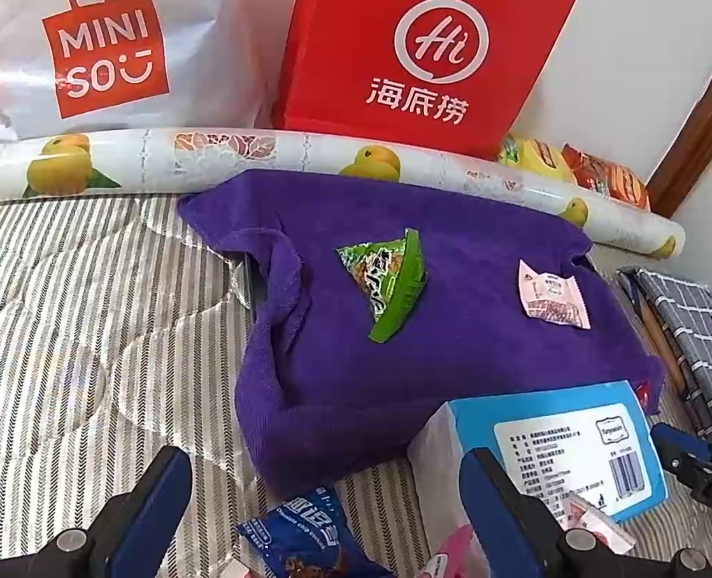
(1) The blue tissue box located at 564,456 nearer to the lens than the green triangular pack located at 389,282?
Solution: Yes
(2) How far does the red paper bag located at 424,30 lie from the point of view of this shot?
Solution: 309 mm from the camera.
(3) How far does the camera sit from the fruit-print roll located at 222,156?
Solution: It's roughly 298 mm from the lens.
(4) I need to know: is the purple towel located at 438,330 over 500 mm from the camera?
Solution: No
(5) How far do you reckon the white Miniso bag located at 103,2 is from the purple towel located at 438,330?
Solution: approx 334 mm
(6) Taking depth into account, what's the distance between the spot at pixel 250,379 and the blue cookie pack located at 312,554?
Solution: roughly 88 mm
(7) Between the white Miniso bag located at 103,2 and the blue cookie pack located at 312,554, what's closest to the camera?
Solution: The blue cookie pack, it seems.
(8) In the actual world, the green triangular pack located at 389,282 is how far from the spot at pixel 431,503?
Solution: The distance is about 134 mm.
